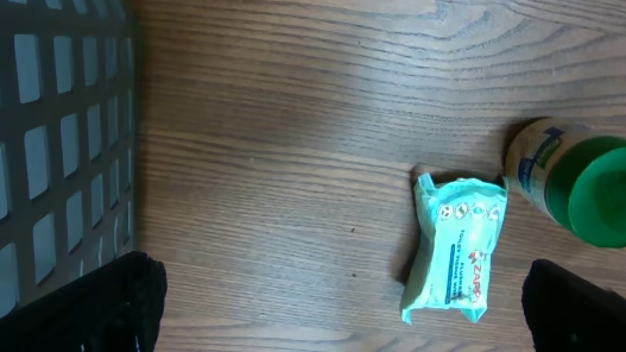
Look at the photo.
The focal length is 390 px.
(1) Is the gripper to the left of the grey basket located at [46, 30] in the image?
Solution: no
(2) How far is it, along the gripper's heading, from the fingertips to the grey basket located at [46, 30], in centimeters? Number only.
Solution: 7.7
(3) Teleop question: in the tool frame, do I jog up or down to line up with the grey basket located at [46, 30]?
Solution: up
